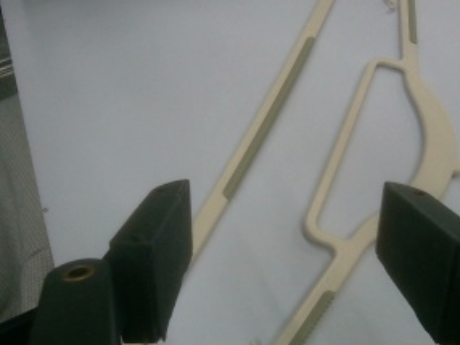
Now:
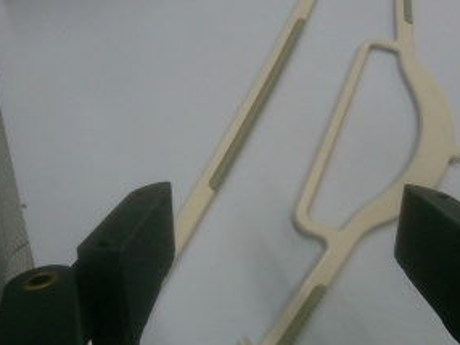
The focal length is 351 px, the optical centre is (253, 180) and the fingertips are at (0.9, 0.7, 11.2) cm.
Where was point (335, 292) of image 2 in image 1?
[343, 299]
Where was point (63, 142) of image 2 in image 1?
[83, 149]
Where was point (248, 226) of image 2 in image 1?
[260, 234]
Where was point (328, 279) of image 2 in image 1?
[337, 286]
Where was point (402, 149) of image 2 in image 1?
[407, 163]
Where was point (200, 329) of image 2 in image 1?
[213, 332]
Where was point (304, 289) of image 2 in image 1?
[314, 295]
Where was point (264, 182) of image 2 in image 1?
[275, 192]
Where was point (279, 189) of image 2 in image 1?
[290, 199]
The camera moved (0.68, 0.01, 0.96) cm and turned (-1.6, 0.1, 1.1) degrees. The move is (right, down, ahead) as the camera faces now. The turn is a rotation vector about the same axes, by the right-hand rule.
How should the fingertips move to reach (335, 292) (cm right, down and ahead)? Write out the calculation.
Match in image 1: (343, 299)
Lens distortion: small
Corrected for the turn = (343, 299) rotated by (1.6, -0.1, -1.1) degrees = (344, 286)
Disparity in x = 344 − 335 = 9 px, too small to triangulate
Estimated depth ≈ 16.8 cm
Right of the camera = (x − centre x) × depth ÷ focal length = (335 − 253) × 16.8 ÷ 351 = 3.9 cm
Down from the camera = (y − centre y) × depth ÷ focal length = (292 − 180) × 16.8 ÷ 351 = 5.4 cm
From the fingertips = (right, down, depth) − fingertips = (3.9, 5.4, 16.8) − (0.9, 0.7, 11.2) = (3.0, 4.7, 5.6) cm
If I closed now, would that point be between the fingertips? no
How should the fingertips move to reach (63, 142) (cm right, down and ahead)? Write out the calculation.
Match in image 1: (83, 149)
Lens distortion: small
Corrected for the turn = (83, 149) rotated by (1.6, -0.1, -1.1) degrees = (81, 142)
Disparity in x = 81 − 63 = 18 px
Pixels from centre = 81 − 253 = -172 px
Depth = (focal length × move right − pixels from centre × move ahead) ÷ disparity = (351 × 0.68 − (-172) × 0.96) ÷ 18 = (238.68 − (-165.12)) ÷ 18 = 403.8 ÷ 18 = 22.4 cm
Right of the camera = (x − centre x) × depth ÷ focal length = (63 − 253) × 22.4 ÷ 351 = -12.1 cm
Down from the camera = (y − centre y) × depth ÷ focal length = (142 − 180) × 22.4 ÷ 351 = -2.4 cm
From the fingertips = (right, down, depth) − fingertips = (-12.1, -2.4, 22.4) − (0.9, 0.7, 11.2) = (-13.0, -3.1, 11.2) cm
If I closed now, would that point be between the fingertips? no
